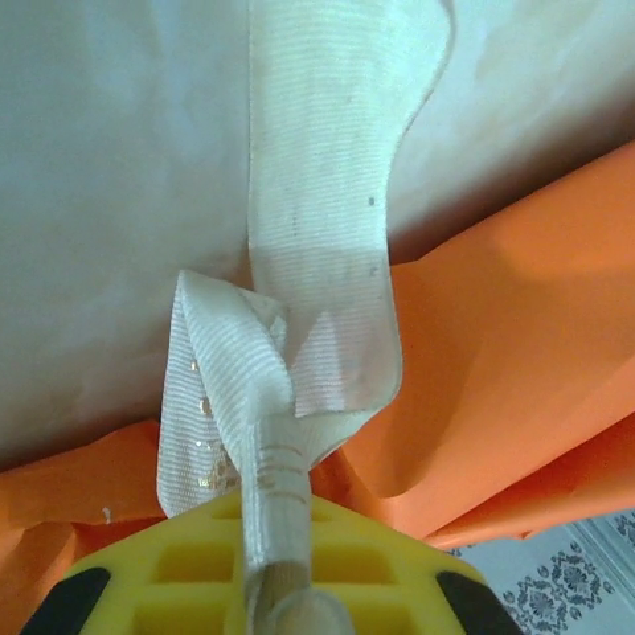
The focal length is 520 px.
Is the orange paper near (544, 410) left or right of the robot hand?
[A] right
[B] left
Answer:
[A]
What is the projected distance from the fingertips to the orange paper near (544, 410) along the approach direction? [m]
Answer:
0.012 meters.
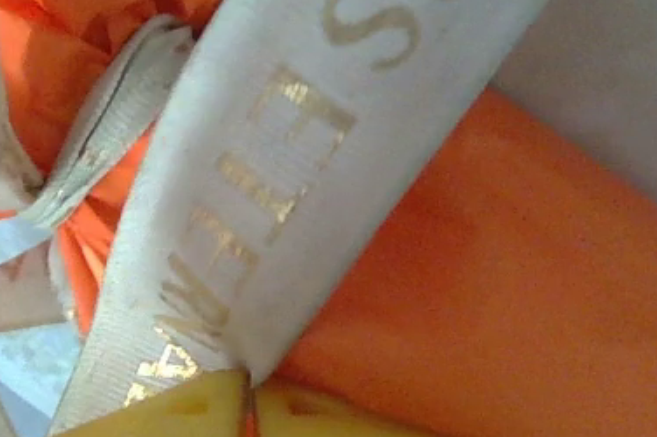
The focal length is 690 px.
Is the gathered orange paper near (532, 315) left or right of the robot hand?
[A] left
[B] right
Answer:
[B]
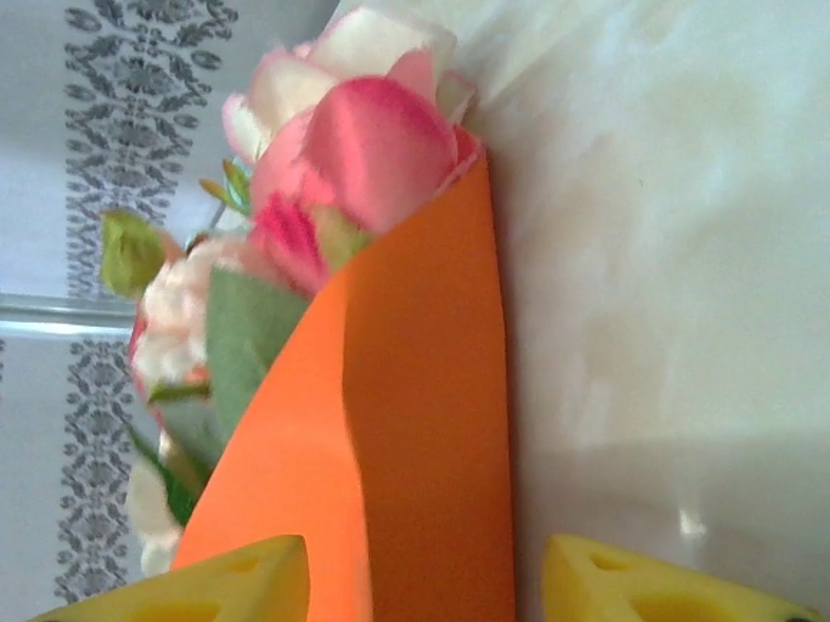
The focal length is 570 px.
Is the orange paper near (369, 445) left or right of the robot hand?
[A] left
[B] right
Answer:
[A]
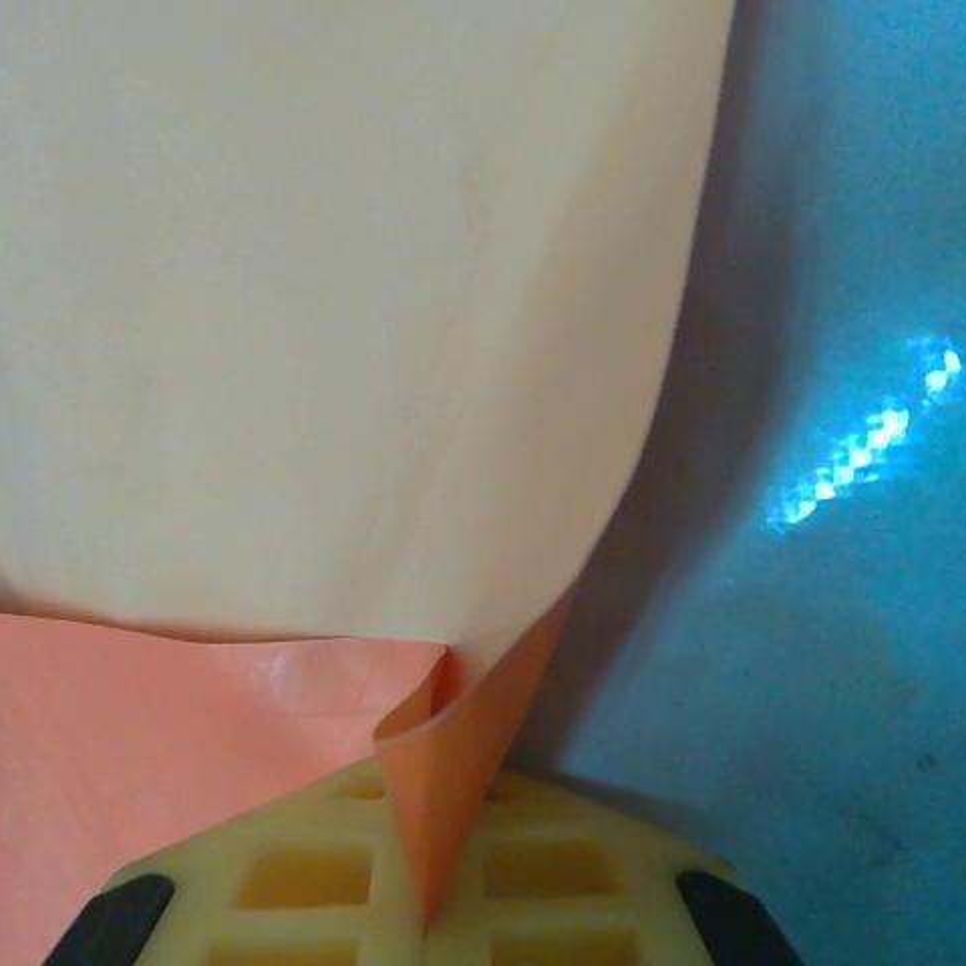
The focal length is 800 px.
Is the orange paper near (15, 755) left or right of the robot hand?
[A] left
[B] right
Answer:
[A]
